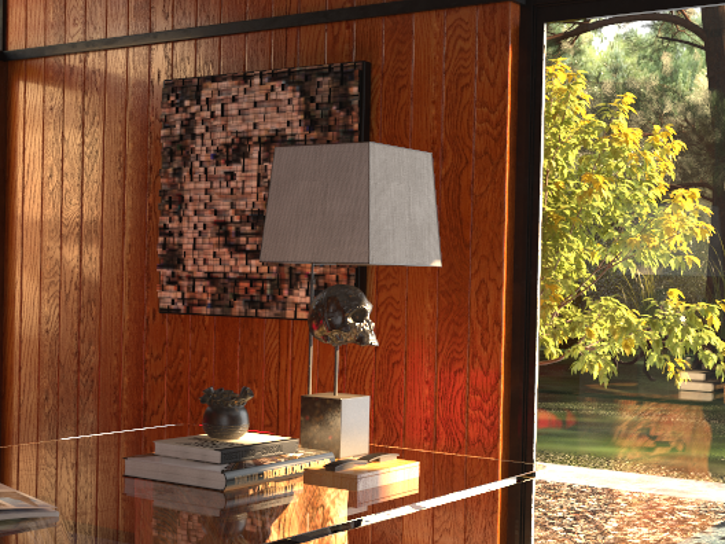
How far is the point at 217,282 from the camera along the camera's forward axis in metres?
4.38

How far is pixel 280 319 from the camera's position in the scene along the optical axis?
13.9 feet

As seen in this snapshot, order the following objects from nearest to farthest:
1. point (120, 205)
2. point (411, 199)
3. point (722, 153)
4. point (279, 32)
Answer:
point (411, 199), point (722, 153), point (279, 32), point (120, 205)

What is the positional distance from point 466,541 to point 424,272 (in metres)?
0.87

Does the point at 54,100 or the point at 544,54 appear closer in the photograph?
the point at 544,54

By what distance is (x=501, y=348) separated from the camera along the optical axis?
12.5ft

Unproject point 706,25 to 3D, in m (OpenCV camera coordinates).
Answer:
(1.00, -0.71, 3.53)

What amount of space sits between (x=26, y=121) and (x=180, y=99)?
35.9 inches

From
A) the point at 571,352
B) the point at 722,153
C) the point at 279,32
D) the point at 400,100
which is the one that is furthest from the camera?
the point at 279,32

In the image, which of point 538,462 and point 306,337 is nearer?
point 538,462

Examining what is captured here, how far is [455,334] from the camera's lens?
3.90m

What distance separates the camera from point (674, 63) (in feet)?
11.8

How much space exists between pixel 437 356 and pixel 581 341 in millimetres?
478

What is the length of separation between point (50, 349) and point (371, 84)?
1832 mm

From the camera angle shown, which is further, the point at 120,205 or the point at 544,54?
the point at 120,205

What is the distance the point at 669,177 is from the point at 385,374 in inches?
44.5

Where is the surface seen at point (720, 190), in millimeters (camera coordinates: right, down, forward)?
(1029, -235, 3500)

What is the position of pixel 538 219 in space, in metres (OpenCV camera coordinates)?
(0.55, -0.17, 3.82)

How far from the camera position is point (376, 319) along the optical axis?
4.07 meters

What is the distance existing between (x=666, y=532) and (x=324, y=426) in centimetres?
127

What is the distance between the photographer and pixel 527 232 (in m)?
3.83

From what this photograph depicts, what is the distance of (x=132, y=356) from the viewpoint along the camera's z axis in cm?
471

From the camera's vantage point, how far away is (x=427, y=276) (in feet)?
13.0
